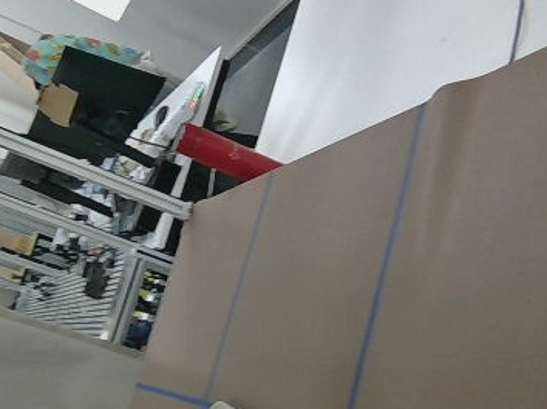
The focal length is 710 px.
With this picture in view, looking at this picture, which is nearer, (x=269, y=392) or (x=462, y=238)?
(x=462, y=238)

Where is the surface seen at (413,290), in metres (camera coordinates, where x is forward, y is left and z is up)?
(0.742, -0.143, -0.089)

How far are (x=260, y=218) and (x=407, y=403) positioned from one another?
1.816ft

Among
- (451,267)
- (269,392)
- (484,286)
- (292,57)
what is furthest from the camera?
(292,57)

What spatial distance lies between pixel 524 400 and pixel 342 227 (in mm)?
399

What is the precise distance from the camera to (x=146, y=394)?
1.382m

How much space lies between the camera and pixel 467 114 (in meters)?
0.777

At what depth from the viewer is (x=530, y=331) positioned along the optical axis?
58.4 cm

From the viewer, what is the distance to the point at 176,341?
1325 millimetres

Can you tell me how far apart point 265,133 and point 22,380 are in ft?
3.069

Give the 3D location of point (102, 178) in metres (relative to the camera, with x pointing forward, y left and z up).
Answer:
(1.459, 0.352, 0.055)

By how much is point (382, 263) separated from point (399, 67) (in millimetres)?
479

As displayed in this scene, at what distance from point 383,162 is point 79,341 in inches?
51.27

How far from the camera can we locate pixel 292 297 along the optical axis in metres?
0.975

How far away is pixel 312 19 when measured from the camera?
164.1cm

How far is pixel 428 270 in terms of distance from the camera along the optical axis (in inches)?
28.86

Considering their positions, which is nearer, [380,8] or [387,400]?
[387,400]

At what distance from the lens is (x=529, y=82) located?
0.706 m

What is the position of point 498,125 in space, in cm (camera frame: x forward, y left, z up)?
(72.2, -21.9, 7.7)

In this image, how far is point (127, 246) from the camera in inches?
82.72

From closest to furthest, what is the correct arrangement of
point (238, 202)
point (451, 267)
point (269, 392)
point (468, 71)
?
point (451, 267) → point (269, 392) → point (468, 71) → point (238, 202)

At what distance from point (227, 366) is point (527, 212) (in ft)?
1.907

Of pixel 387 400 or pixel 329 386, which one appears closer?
pixel 387 400
